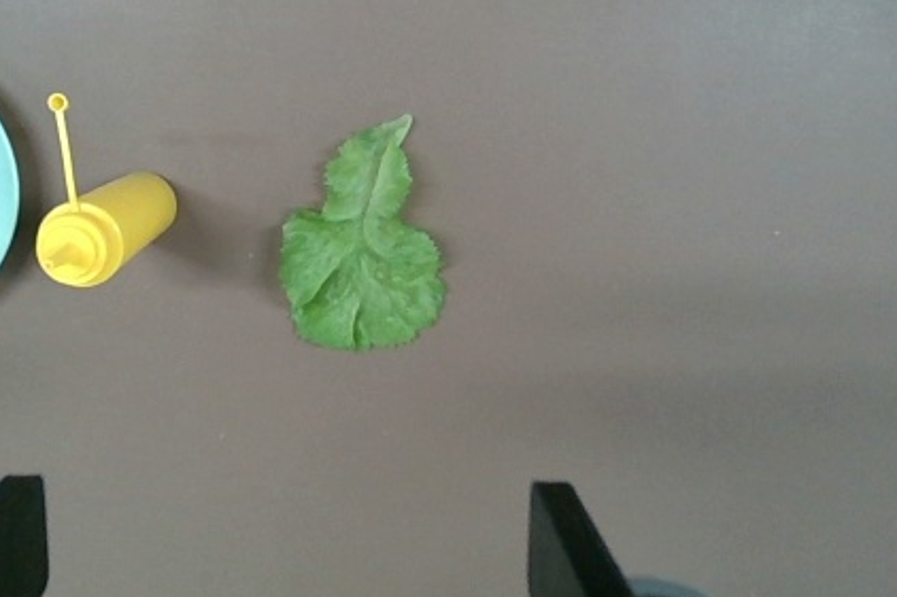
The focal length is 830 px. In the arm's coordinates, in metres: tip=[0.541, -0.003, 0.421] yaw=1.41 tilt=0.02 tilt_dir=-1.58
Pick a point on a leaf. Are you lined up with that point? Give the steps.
Leaf: at (360, 281)
Where the gripper would land: (341, 216)
Error right in the picture ~ 0.012 m
Error up in the picture ~ -0.047 m
Picture right, in the arm's axes = (cos(yaw), sin(yaw)) = (cos(1.41), sin(1.41)) = (0.160, 0.987)
Picture up, in the arm's axes = (-sin(yaw), cos(yaw)) = (-0.987, 0.160)
Move = error right * picture right + error up * picture up = 0.012 * (0.160, 0.987) + (-0.047) * (-0.987, 0.160) = (0.048, 0.004) m
New position = tip + move = (0.541, -0.003) + (0.048, 0.004) = (0.589, 0.001) m
Length of the move = sqrt(0.048**2 + 0.004**2) = 0.048 m
Lined up (within 0.02 m)? 0.048 >= 0.02, so no
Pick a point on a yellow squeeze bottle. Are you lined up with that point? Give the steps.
Yellow squeeze bottle: at (92, 234)
Where the gripper would land: (341, 216)
Error right in the picture ~ -0.129 m
Error up in the picture ~ 0.010 m (as if seen from straight overhead; perspective puts the point's pixel below the landing spot)
Picture right, in the arm's axes = (cos(yaw), sin(yaw)) = (cos(1.41), sin(1.41)) = (0.160, 0.987)
Picture up, in the arm's axes = (-sin(yaw), cos(yaw)) = (-0.987, 0.160)
Move = error right * picture right + error up * picture up = -0.129 * (0.160, 0.987) + 0.010 * (-0.987, 0.160) = (-0.031, -0.126) m
New position = tip + move = (0.541, -0.003) + (-0.031, -0.126) = (0.510, -0.129) m
Length of the move = sqrt((-0.031)**2 + (-0.126)**2) = 0.130 m
Lined up (within 0.02 m)? 0.130 >= 0.02, so no
